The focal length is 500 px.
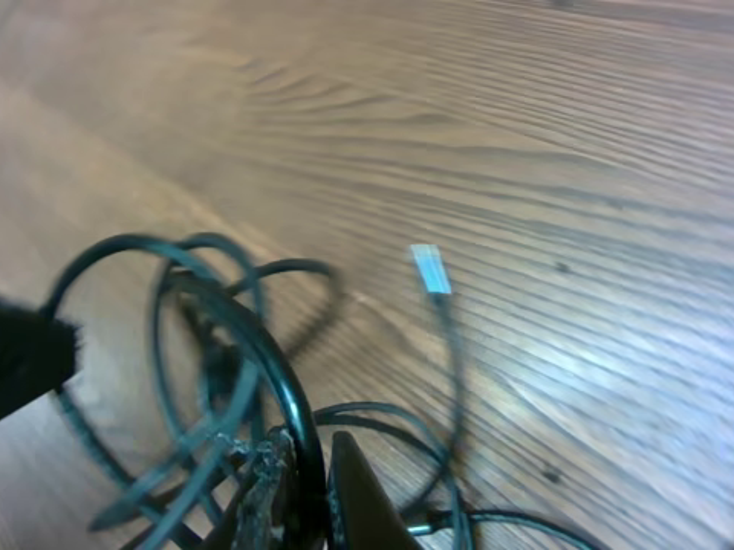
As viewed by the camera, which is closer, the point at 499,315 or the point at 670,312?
the point at 670,312

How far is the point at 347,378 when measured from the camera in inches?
11.01

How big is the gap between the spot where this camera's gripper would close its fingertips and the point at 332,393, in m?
0.189

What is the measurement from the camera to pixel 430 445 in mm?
252

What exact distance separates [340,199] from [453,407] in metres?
0.144

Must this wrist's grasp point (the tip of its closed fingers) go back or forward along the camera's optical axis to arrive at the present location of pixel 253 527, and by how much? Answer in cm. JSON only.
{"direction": "back", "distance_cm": 3.7}

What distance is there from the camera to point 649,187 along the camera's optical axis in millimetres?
251

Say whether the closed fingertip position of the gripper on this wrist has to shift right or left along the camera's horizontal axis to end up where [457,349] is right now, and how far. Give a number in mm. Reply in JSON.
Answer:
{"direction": "right", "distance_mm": 55}

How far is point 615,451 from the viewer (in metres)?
0.223

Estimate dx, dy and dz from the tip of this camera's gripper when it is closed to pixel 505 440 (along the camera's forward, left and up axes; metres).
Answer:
(0.146, -0.073, -0.044)

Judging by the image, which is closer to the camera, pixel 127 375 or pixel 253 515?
pixel 253 515

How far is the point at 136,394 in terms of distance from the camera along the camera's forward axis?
0.335 metres

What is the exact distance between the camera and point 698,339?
0.736 ft

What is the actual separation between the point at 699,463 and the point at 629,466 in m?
0.025

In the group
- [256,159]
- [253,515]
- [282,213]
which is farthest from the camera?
[256,159]

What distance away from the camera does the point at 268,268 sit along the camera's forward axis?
323 mm

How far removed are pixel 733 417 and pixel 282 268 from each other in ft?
0.779

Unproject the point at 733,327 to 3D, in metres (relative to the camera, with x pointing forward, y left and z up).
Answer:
(0.221, -0.153, -0.022)

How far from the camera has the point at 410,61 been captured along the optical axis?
0.329m

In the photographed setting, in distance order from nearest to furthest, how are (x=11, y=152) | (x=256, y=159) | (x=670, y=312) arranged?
(x=670, y=312)
(x=256, y=159)
(x=11, y=152)

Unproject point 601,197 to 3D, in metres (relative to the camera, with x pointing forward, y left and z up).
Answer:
(0.257, -0.116, 0.039)

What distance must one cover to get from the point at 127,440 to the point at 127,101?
30.6cm

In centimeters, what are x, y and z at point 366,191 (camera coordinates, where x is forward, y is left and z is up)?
(31.2, 0.1, 5.2)

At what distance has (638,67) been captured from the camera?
10.61 inches

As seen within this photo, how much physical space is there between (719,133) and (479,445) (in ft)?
0.609

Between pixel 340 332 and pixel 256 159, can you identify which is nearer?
pixel 340 332

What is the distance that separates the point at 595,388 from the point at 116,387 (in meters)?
0.306
